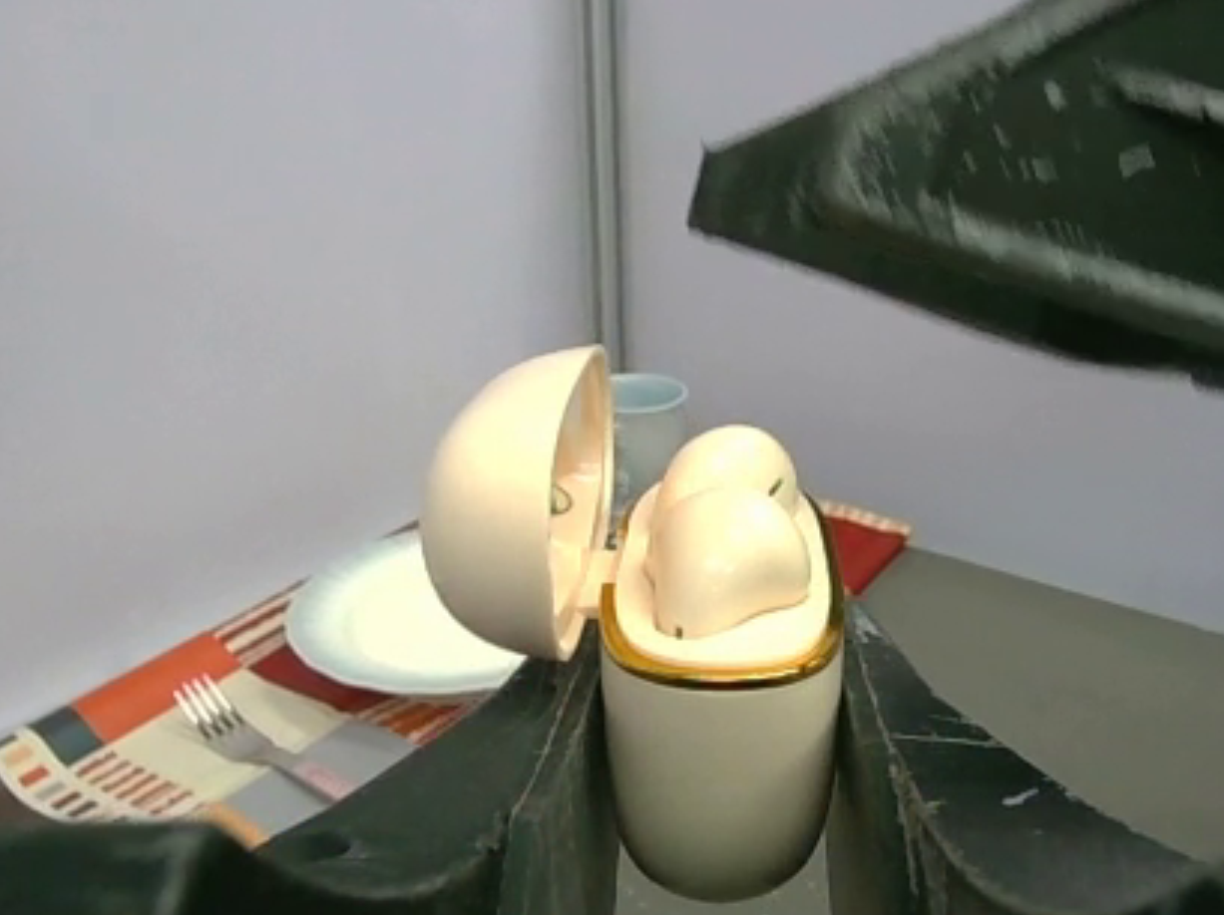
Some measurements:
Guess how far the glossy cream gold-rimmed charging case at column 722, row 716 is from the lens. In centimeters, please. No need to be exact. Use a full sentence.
Measured from the camera, the glossy cream gold-rimmed charging case at column 722, row 716 is 10 centimeters away.
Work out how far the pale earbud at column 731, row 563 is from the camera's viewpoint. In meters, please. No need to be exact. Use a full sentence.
Along the camera's viewing axis, the pale earbud at column 731, row 563 is 0.11 meters out.
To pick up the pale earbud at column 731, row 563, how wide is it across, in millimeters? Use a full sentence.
The pale earbud at column 731, row 563 has a width of 15 millimeters.
